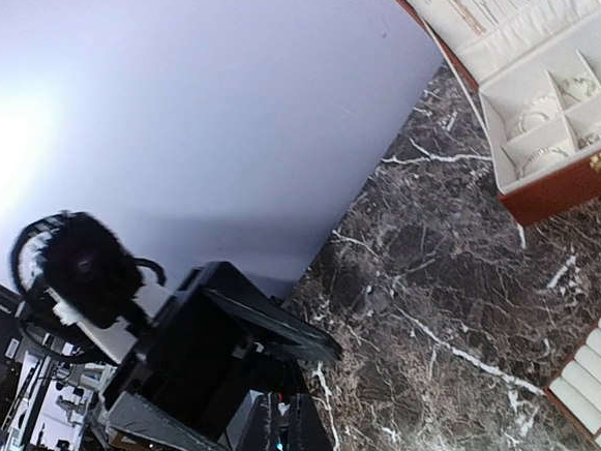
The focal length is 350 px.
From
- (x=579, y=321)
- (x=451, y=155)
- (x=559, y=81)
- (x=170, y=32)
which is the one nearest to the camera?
(x=579, y=321)

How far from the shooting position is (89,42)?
0.487 metres

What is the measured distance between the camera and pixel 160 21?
51.3 cm

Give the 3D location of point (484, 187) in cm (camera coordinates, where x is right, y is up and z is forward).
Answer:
(22.7, 4.6, 39.6)

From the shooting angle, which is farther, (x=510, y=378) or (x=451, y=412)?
(x=451, y=412)

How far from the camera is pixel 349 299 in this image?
519 mm

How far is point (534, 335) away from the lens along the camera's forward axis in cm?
25.9

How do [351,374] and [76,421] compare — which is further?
[76,421]

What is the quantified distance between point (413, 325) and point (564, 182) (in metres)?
0.229

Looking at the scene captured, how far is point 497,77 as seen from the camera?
368 millimetres

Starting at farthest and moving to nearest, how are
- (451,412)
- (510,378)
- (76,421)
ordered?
1. (76,421)
2. (451,412)
3. (510,378)

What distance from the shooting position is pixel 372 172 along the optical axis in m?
0.642

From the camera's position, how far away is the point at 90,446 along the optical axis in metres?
2.684

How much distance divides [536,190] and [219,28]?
54.5 cm

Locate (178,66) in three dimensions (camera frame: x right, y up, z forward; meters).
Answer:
(-0.209, 0.277, 0.548)

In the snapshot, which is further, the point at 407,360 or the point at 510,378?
the point at 407,360

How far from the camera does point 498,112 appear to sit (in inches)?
15.45

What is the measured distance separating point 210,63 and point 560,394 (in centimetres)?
65.0

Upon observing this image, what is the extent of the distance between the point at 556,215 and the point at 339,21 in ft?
1.683

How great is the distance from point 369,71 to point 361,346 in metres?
0.497

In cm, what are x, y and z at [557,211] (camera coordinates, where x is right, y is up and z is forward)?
(25.4, 1.4, 28.8)

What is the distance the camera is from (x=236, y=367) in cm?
18.7

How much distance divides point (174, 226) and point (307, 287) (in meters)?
0.273
